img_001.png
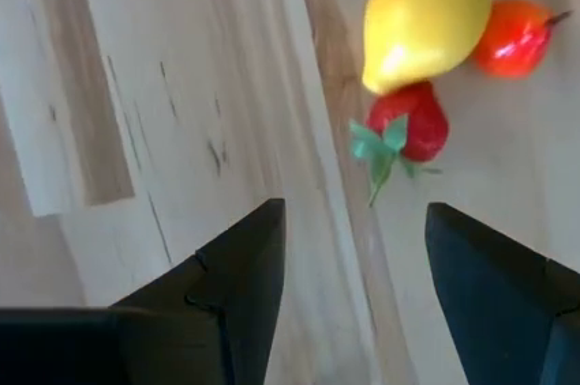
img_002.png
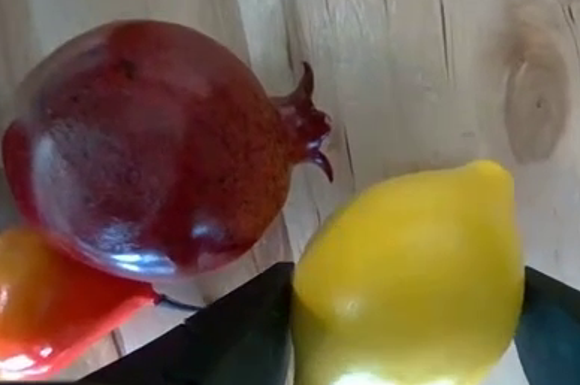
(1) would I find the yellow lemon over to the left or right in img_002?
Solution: Right.
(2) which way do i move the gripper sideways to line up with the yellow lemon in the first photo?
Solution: Right.
